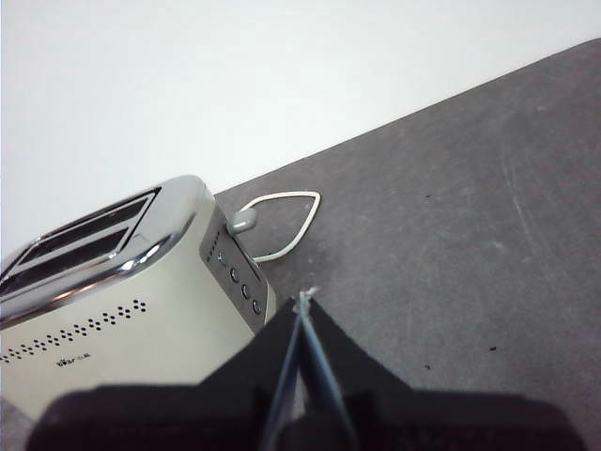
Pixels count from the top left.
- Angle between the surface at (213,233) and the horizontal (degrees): 88
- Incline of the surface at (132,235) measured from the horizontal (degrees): 6
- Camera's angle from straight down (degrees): 61
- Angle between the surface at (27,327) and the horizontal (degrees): 87
